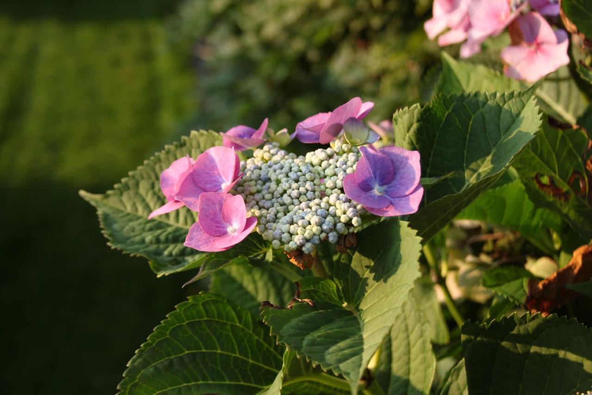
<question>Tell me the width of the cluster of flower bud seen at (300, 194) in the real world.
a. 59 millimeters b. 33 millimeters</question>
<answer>a</answer>
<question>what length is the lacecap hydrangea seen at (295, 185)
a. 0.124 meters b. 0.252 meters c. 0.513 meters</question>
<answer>a</answer>
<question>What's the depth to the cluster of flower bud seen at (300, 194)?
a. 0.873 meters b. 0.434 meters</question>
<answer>b</answer>
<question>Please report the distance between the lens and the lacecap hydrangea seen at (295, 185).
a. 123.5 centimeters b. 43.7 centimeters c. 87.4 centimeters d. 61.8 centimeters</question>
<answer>b</answer>
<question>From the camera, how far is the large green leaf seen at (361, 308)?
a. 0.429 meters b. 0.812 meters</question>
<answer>a</answer>
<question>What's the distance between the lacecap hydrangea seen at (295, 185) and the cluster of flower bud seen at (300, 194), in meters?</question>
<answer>0.006 meters</answer>
